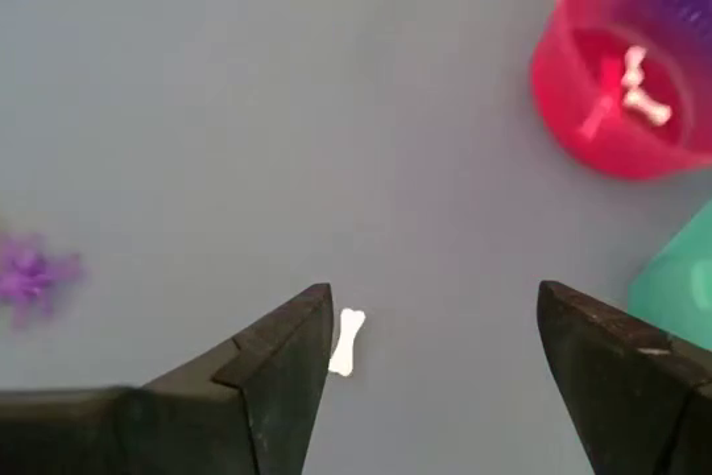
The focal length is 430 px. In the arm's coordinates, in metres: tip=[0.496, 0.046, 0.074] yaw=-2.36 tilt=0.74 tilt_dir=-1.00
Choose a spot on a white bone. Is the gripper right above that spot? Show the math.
White bone: at (346, 342)
Where the gripper would land: (388, 343)
Error right in the picture ~ -0.017 m
Error up in the picture ~ 0.000 m
Picture right, in the arm's axes = (cos(yaw), sin(yaw)) = (cos(-2.36), sin(-2.36)) = (-0.710, -0.704)
Picture up, in the arm's axes = (-sin(yaw), cos(yaw)) = (0.704, -0.710)
Move = error right * picture right + error up * picture up = -0.017 * (-0.710, -0.704) + 0.000 * (0.704, -0.710) = (0.012, 0.012) m
Goal = tip + move = (0.496, 0.046) + (0.012, 0.012) = (0.508, 0.058) m
Length of the move = sqrt(0.012**2 + 0.012**2) = 0.017 m
Lined up (within 0.02 m)? 0.017 < 0.02, so yes
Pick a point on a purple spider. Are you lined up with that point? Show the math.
Purple spider: at (30, 279)
Where the gripper would land: (388, 343)
Error right in the picture ~ -0.130 m
Error up in the picture ~ 0.018 m
Picture right, in the arm's axes = (cos(yaw), sin(yaw)) = (cos(-2.36), sin(-2.36)) = (-0.710, -0.704)
Picture up, in the arm's axes = (-sin(yaw), cos(yaw)) = (0.704, -0.710)
Move = error right * picture right + error up * picture up = -0.130 * (-0.710, -0.704) + 0.018 * (0.704, -0.710) = (0.105, 0.079) m
Goal = tip + move = (0.496, 0.046) + (0.105, 0.079) = (0.601, 0.125) m
Length of the move = sqrt(0.105**2 + 0.079**2) = 0.131 m
Lined up (within 0.02 m)? 0.131 >= 0.02, so no
